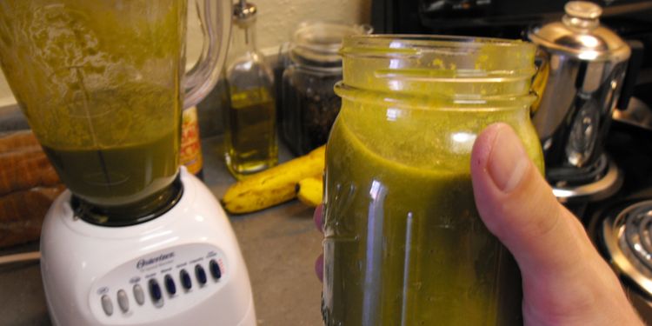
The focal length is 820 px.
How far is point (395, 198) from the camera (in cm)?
34.5
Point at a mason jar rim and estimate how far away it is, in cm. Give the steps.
Pixel: (422, 44)
Opposite edges: (342, 46), (533, 44)
Size in the image = √((533 − 342)² + (46 − 44)²) = 191 px
Actual size ≈ 8.1 cm
Depth = focal length × actual size ÷ size in the image = 820 × 8.1 ÷ 191 = 34.8 cm
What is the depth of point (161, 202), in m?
0.458
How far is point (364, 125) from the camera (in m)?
0.353
